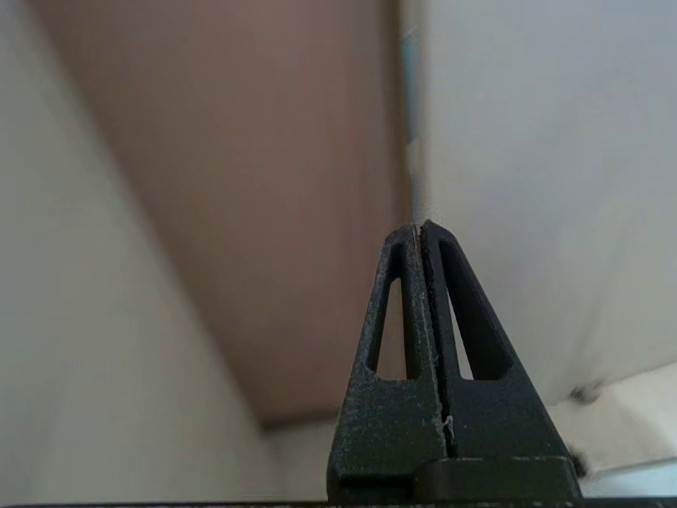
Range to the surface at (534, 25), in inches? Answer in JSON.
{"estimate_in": 14.8}
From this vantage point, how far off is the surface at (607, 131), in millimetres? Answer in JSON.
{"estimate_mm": 456}
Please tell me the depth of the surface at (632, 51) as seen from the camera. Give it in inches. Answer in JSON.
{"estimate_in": 15.9}
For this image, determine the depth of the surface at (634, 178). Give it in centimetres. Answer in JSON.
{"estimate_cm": 50.5}
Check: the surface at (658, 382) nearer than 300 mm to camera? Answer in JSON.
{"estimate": false}
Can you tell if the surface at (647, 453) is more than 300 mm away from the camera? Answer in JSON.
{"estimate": true}
